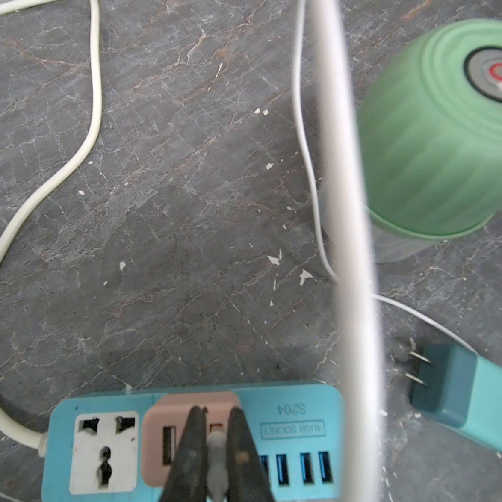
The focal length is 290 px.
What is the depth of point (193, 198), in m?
0.226
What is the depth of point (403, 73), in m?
0.124
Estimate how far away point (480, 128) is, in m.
0.111
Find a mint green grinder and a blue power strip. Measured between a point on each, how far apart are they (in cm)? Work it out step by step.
Mint green grinder: pixel (472, 120), depth ~ 11.1 cm
Blue power strip: pixel (292, 414), depth ~ 15.2 cm
Offset across the image ~ 14.0 cm
Depth offset = 15.2 - 11.1 = 4.1 cm
Distance = sqrt(offset across the image**2 + depth offset**2) = sqrt(14.0**2 + 4.1**2) = 14.6 cm
